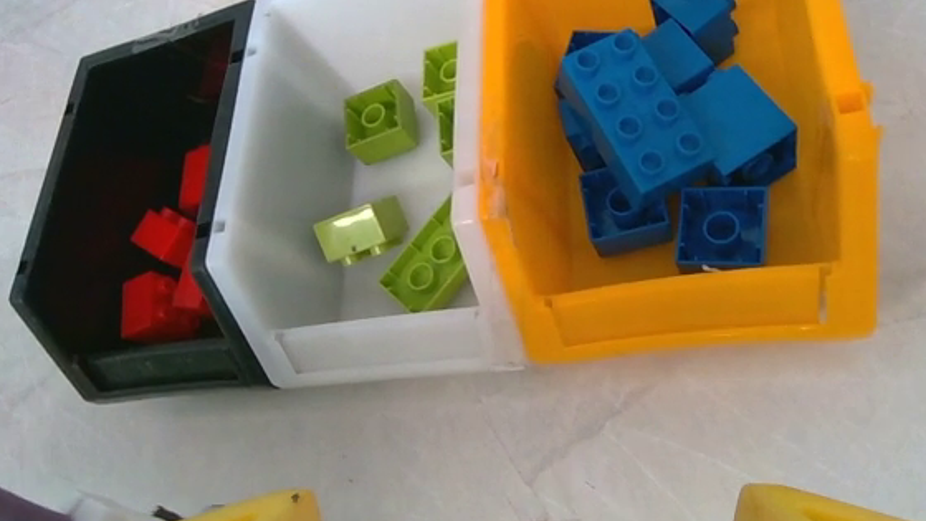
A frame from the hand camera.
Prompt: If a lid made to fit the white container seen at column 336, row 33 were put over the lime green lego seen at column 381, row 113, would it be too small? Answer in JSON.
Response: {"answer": "no"}

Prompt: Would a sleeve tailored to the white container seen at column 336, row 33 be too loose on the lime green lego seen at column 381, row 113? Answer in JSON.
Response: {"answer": "yes"}

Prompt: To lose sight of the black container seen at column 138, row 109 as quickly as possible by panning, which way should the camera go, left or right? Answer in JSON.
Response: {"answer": "right"}

